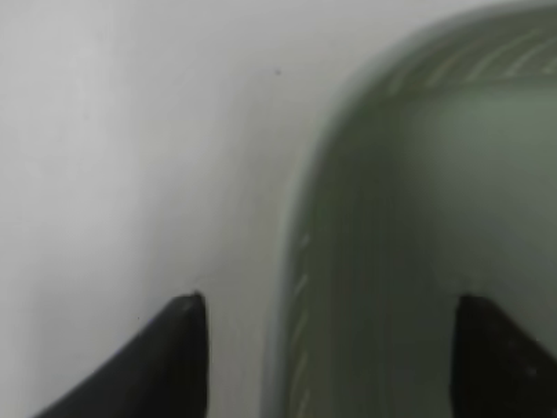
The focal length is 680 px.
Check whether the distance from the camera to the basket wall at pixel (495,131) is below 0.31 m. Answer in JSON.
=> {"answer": true}
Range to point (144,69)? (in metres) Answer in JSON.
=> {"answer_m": 0.167}
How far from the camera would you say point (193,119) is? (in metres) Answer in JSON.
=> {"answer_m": 0.170}
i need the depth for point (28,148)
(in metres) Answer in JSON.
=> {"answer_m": 0.171}
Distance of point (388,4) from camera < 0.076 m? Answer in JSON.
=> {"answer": false}
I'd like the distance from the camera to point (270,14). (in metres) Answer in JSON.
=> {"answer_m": 0.166}
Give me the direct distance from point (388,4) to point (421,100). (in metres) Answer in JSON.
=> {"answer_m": 0.028}
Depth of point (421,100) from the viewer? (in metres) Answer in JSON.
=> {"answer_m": 0.159}
